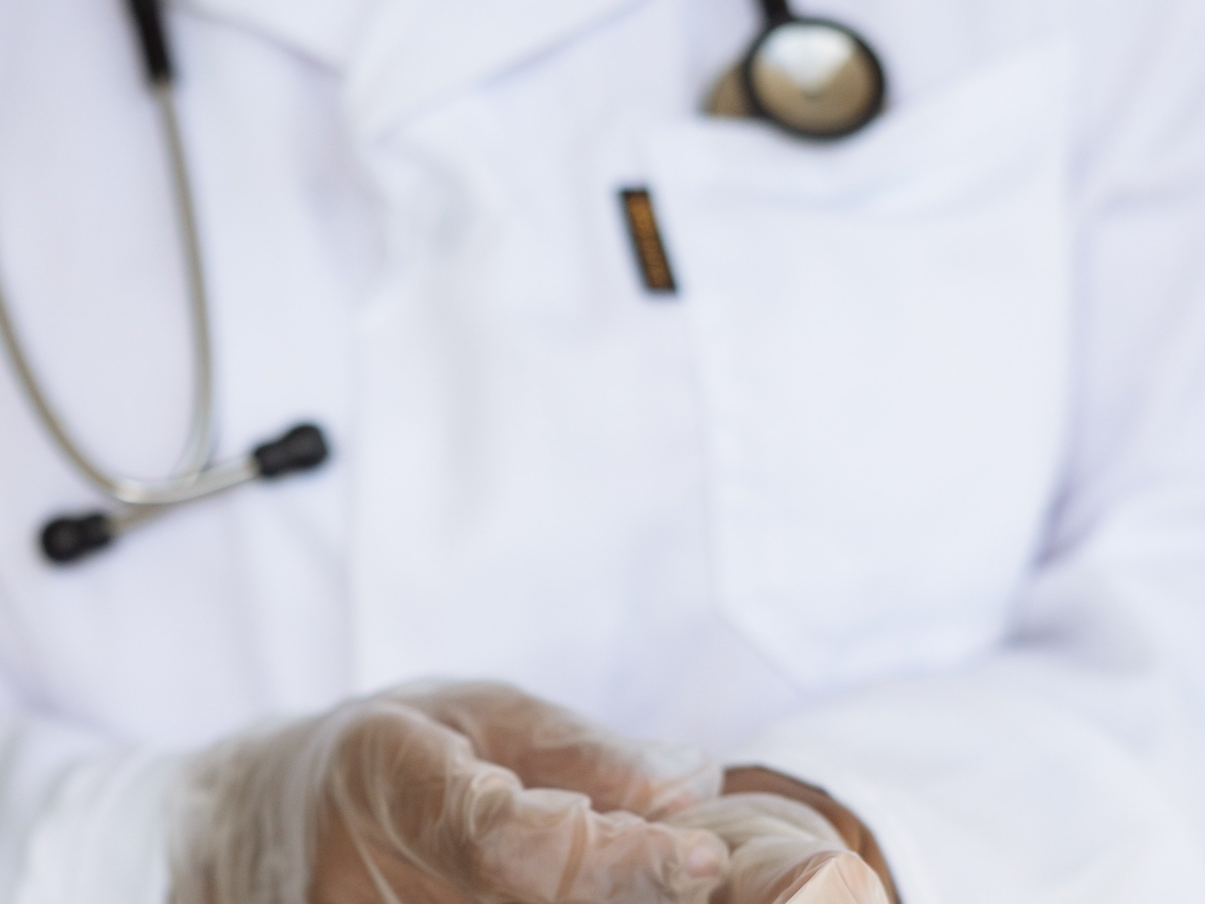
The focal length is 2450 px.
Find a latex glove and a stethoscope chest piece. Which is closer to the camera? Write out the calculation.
Latex glove: at (442, 903), depth ≈ 52.9 cm
Stethoscope chest piece: at (804, 81), depth ≈ 66.3 cm
Compare the depths: 52.9 < 66.3
Closer to the camera: latex glove
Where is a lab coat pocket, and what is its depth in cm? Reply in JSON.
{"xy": [878, 363], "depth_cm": 65.7}
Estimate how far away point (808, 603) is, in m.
0.655
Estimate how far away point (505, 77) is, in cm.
68.1
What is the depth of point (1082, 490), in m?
0.690
